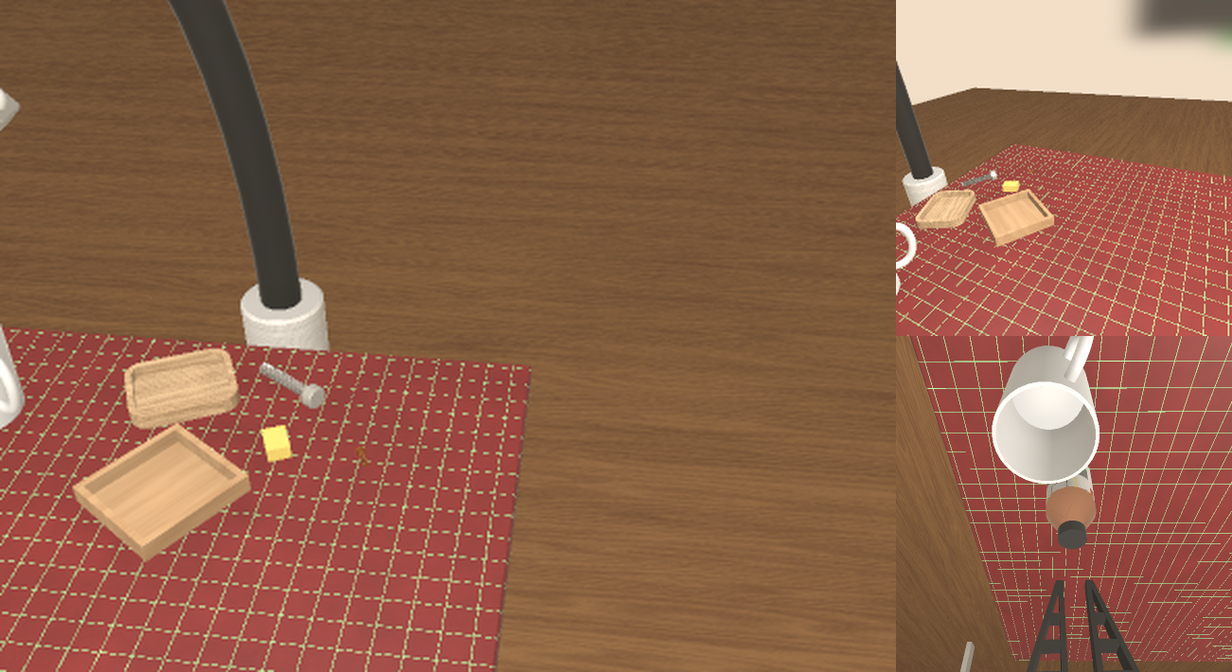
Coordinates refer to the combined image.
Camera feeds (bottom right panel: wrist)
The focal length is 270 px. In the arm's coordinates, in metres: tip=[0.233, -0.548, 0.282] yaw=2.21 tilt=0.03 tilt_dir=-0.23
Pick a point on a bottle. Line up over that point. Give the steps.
Bottle: at (1071, 508)
Where the gripper would land: (1062, 381)
Gap right in the picture ≈ 0.010 m
Gap up in the picture ≈ -0.091 m
Picture right, in the arm's axes = (cos(yaw), sin(yaw)) = (cos(2.21), sin(2.21)) = (-0.597, 0.803)
Picture up, in the arm's axes = (-sin(yaw), cos(yaw)) = (-0.803, -0.597)
Move = gap right · picture right + gap up · picture up = 0.010 · (-0.597, 0.803) + (-0.091) · (-0.803, -0.597) = (0.067, 0.062) m
Goal = tip + move = (0.233, -0.548) + (0.067, 0.062) = (0.300, -0.486) m
Length of the move = √(0.067² + 0.062²) = 0.091 m
Lined up to begin with (within 0.02 m)? 0.091 ≥ 0.02, so no
